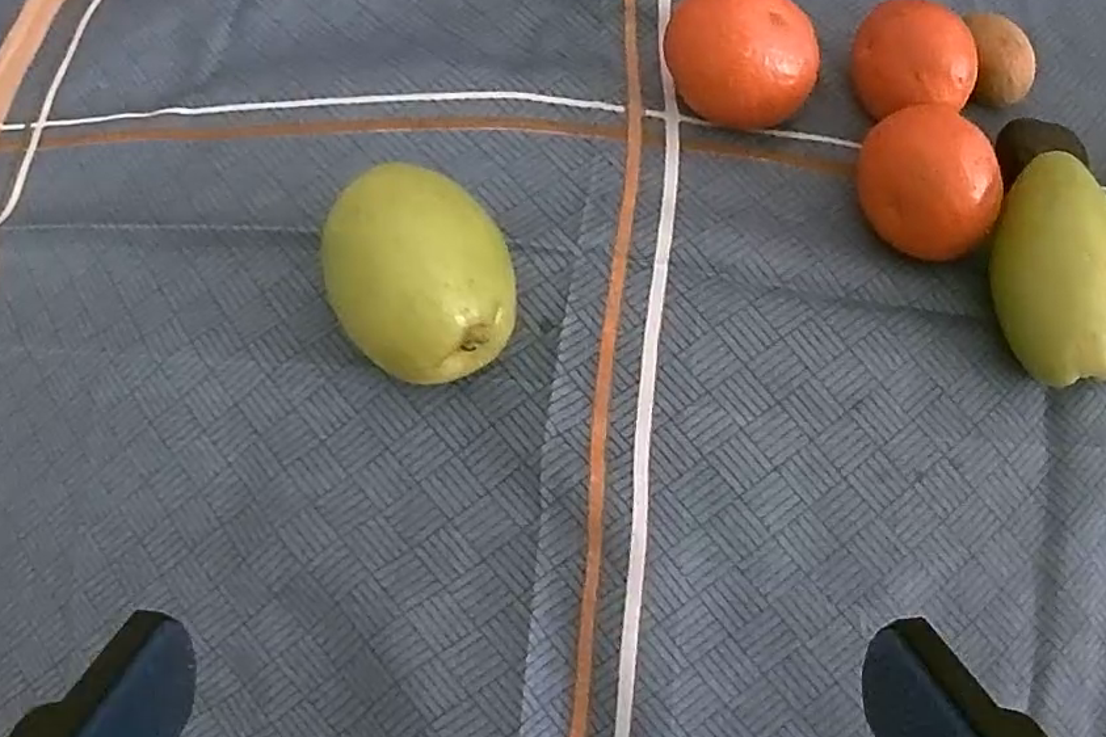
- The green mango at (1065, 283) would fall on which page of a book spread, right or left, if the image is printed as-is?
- right
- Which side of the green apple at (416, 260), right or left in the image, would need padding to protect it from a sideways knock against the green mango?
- right
